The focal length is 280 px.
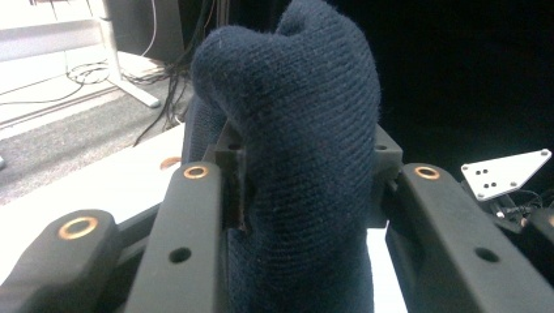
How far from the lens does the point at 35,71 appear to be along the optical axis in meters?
1.661

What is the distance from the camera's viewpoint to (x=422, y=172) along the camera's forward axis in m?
0.083

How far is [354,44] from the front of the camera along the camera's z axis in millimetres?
80

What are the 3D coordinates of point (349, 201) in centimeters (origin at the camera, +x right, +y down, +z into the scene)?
(2.0, 1.2, 7.7)

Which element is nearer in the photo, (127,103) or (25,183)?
(25,183)

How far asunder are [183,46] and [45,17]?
2.432 feet

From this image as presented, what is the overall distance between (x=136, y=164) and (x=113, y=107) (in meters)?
1.412

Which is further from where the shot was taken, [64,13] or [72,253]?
[64,13]

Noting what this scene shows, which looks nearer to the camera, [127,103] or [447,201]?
[447,201]

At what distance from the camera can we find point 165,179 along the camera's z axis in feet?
1.557

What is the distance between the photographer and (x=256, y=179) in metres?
0.078

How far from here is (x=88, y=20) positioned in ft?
5.348

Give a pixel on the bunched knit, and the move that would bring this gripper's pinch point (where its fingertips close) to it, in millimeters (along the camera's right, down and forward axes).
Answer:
(301, 150), offset (1, 3, -35)

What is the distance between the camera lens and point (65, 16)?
161.2 cm

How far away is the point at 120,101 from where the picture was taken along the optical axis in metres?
1.731

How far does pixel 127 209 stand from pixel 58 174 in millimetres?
1084

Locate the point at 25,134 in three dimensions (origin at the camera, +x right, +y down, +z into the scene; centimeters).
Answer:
(-122.1, -10.6, 136.4)

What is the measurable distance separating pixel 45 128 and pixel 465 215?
71.94 inches
